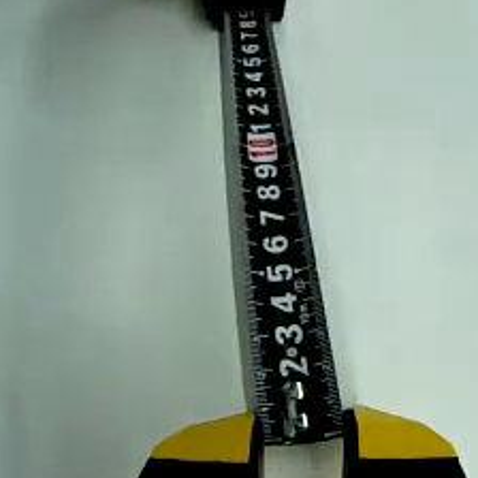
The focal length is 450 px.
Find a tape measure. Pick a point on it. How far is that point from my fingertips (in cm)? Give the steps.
Where the fingertips would meet: pixel (318, 397), depth: about 12.5 cm
Tape measure: pixel (295, 400), depth: about 11.6 cm
Forward = object depth - fingertip depth = 11.6 - 12.5 = -0.9 cm
Right of the fingertips: about -0.7 cm
Down from the fingertips: about -0.4 cm
Straight-line distance = sqrt(forward^2 + right^2 + down^2) = sqrt((-0.9)^2 + (-0.7)^2 + (-0.4)^2) = 1.2 cm
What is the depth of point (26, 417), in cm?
12.0
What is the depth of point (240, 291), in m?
0.145
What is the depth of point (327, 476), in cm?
11.3
